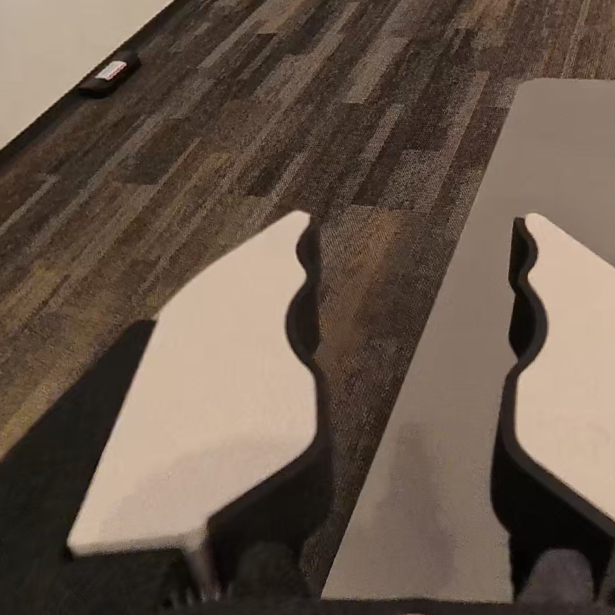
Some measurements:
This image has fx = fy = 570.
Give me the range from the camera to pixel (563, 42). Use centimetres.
Estimated at 179.9 cm.

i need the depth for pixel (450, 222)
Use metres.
Estimated at 1.480 m.

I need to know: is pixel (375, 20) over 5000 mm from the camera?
No.

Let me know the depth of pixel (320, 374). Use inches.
I'd say 3.3 in.

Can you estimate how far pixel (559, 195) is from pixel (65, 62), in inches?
About 103.4 in, straight-line.

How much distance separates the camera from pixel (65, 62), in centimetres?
I'd say 259.6 cm.

